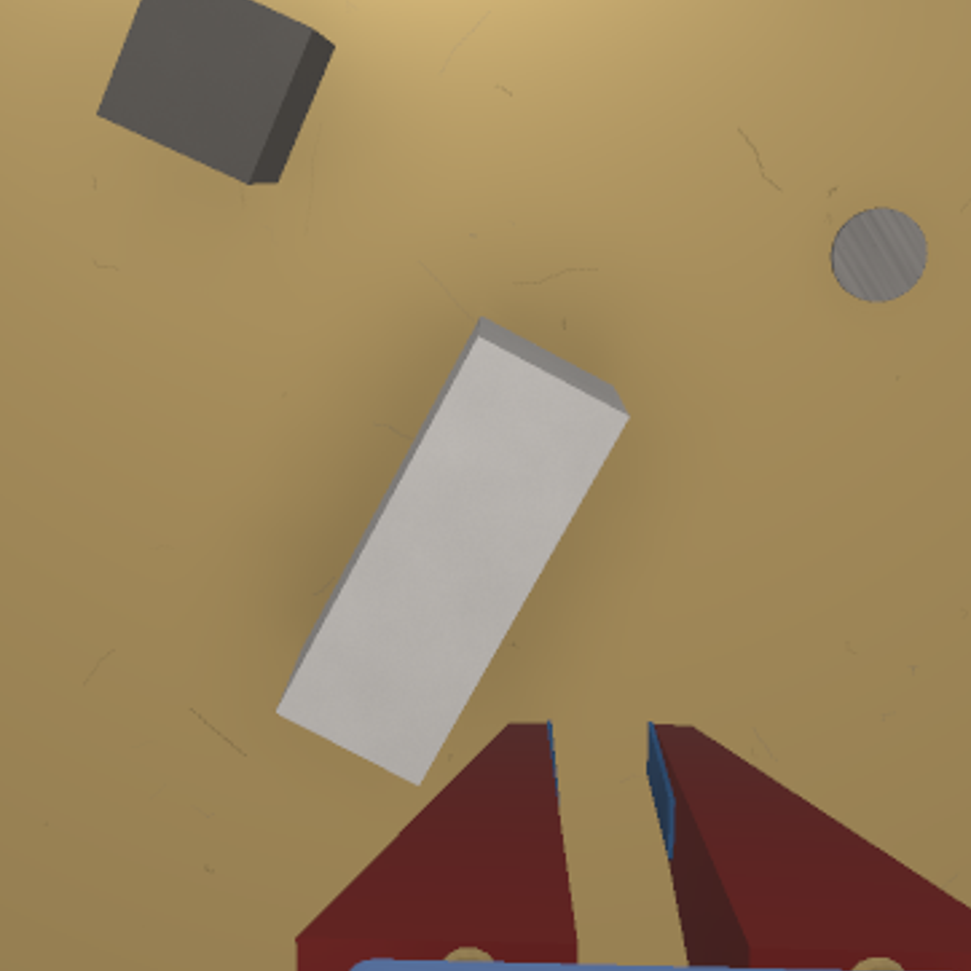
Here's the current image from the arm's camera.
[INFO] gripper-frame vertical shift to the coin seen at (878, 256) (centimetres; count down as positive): -5.8
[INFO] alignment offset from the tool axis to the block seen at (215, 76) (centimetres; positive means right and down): -7.7, -10.0
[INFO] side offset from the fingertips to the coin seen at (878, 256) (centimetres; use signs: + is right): 8.1
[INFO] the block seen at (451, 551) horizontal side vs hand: left
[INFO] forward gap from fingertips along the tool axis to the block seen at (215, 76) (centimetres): 11.2
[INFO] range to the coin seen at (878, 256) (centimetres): 30.1
